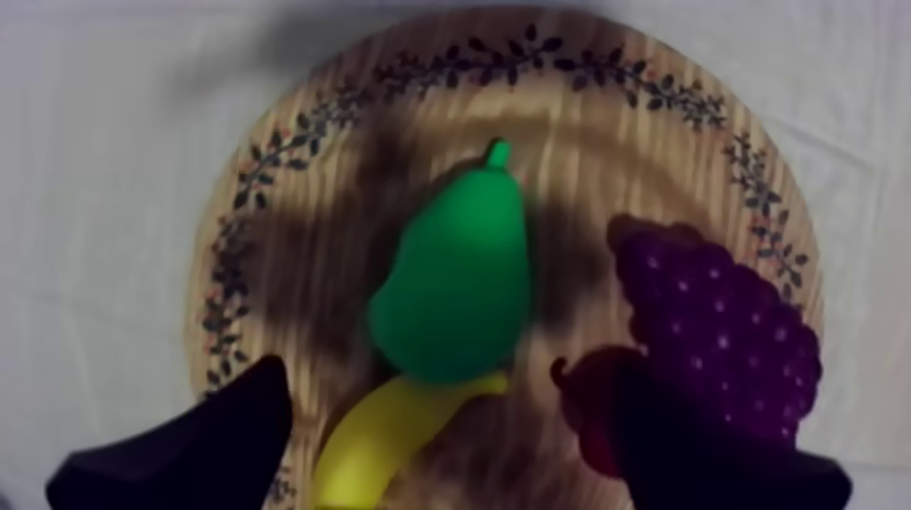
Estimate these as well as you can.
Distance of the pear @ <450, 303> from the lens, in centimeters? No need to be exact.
Maybe 18 centimeters.

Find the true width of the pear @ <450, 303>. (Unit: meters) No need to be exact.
That'd be about 0.05 meters.

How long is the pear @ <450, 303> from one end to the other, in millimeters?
I'd put the pear @ <450, 303> at 81 millimeters.

